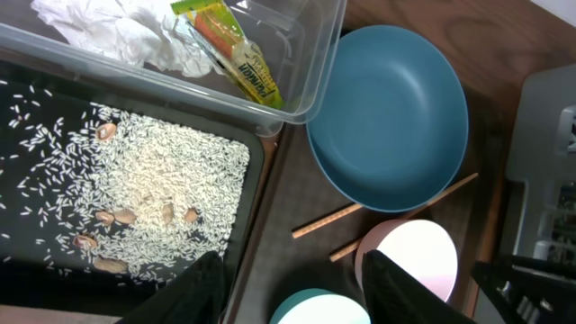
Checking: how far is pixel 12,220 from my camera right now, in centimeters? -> Approx. 26.0 cm.
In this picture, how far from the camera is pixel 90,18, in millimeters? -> Approx. 260 mm.
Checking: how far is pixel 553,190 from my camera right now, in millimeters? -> Approx. 360 mm.
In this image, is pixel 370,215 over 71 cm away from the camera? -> Nope.
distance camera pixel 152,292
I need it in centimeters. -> Approx. 28.9 cm.
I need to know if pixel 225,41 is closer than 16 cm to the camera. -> Nope.
